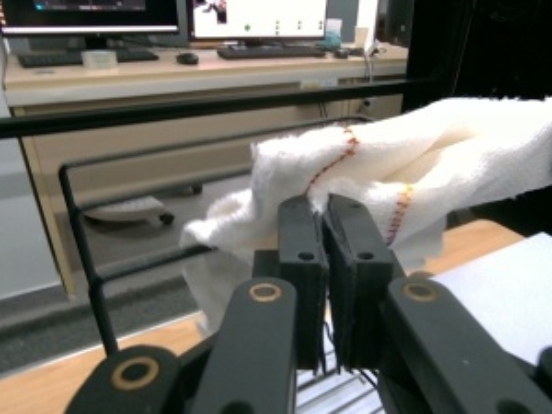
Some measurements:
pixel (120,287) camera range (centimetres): 145.3
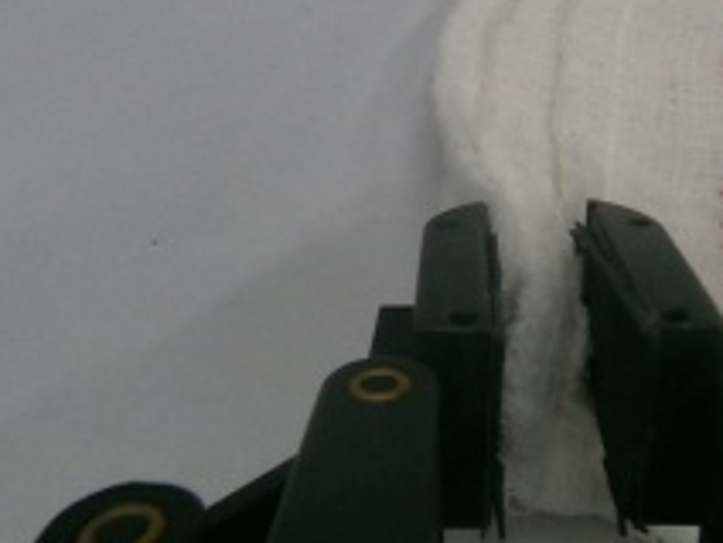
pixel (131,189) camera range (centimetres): 12.3
